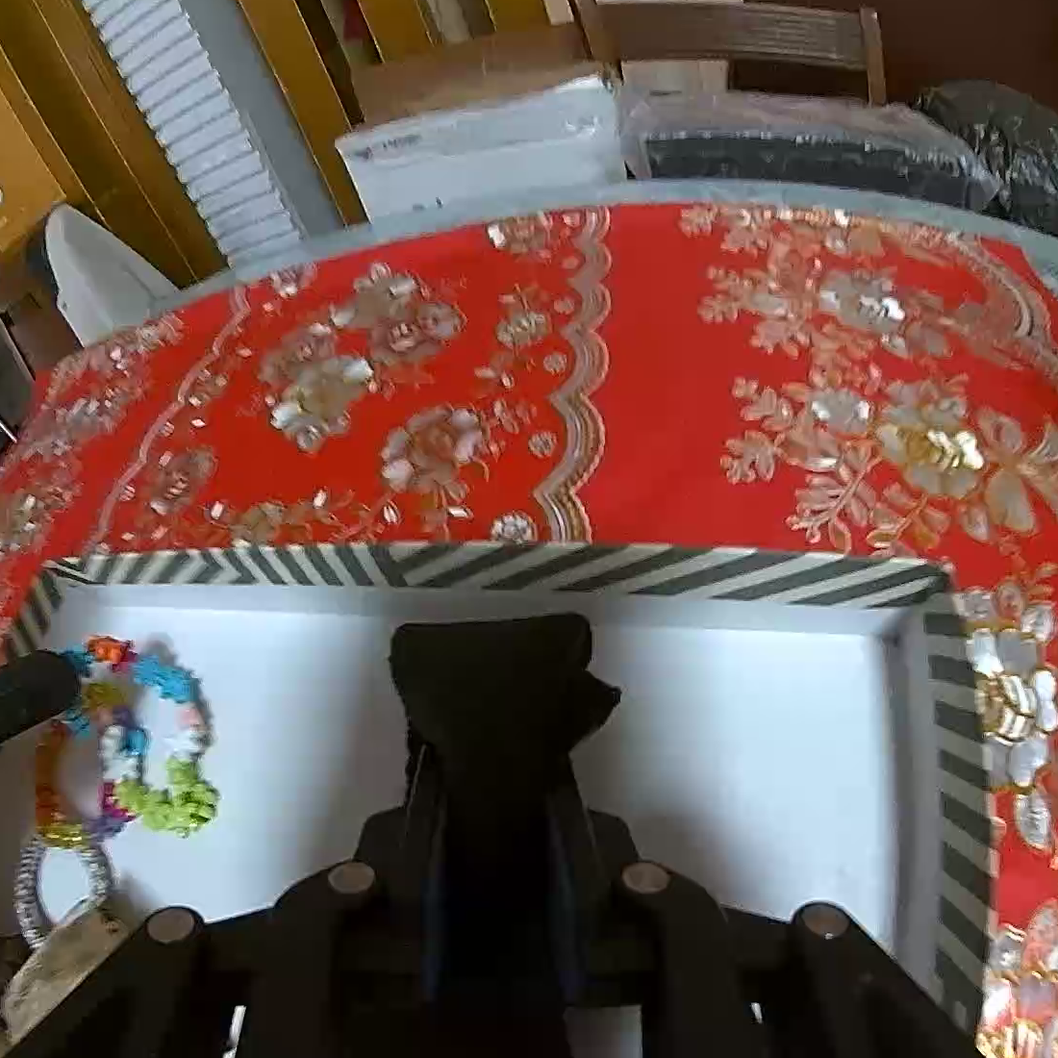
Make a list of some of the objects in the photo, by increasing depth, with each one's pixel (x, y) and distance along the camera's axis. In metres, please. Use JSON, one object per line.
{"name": "silver bracelet", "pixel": [36, 925], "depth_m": 0.157}
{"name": "colorful beaded bracelet", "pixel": [190, 802], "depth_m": 0.169}
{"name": "white box", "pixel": [567, 134], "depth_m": 0.365}
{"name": "white chair", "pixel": [104, 287], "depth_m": 0.756}

